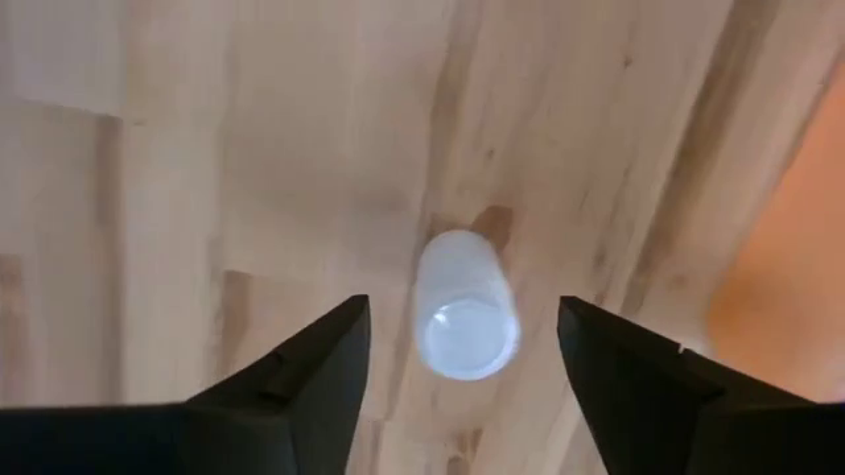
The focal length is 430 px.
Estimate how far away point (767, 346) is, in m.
0.195
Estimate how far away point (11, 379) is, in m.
0.208
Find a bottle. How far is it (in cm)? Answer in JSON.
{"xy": [465, 321], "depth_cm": 12.7}
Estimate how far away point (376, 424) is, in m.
0.212
